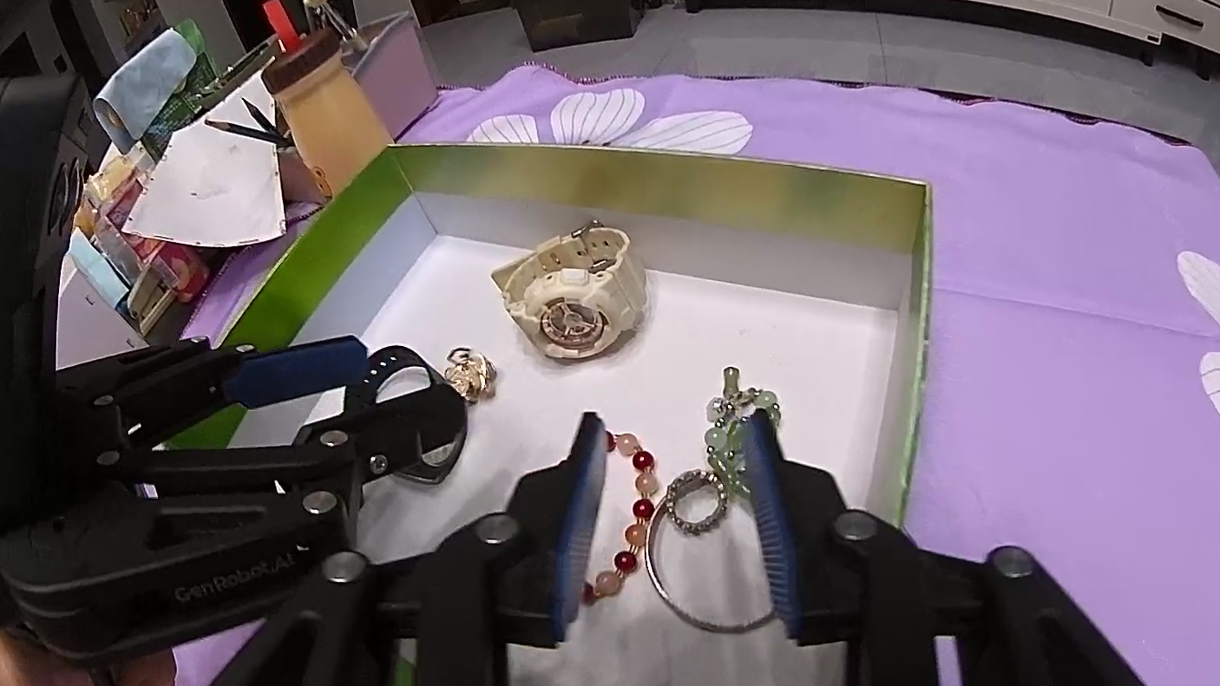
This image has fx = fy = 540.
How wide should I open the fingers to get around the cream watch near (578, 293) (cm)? 5.8 centimeters
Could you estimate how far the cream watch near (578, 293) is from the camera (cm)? 20.9 centimeters
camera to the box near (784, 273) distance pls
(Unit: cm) 23.2 centimeters
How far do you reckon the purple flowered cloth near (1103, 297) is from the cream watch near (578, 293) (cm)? 25.6 centimeters
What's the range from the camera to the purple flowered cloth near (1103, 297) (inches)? 8.2 inches
